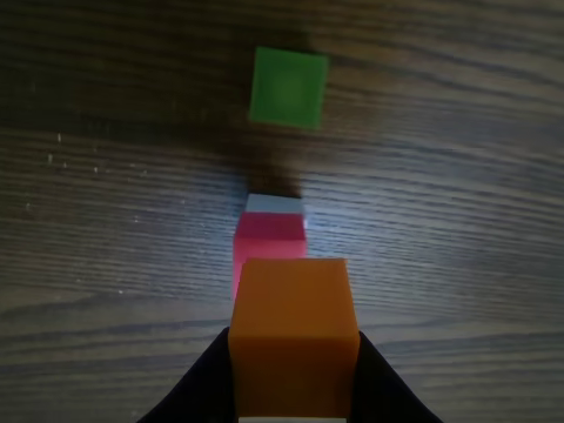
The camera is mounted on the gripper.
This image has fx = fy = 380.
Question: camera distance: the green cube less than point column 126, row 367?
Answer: yes

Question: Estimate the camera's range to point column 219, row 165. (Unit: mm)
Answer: 173mm

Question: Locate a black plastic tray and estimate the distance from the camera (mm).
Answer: not in this picture

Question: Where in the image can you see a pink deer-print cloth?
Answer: not found

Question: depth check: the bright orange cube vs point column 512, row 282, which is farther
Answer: point column 512, row 282

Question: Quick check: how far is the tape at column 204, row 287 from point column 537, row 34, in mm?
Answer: no tape visible

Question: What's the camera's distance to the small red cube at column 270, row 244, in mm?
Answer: 132mm

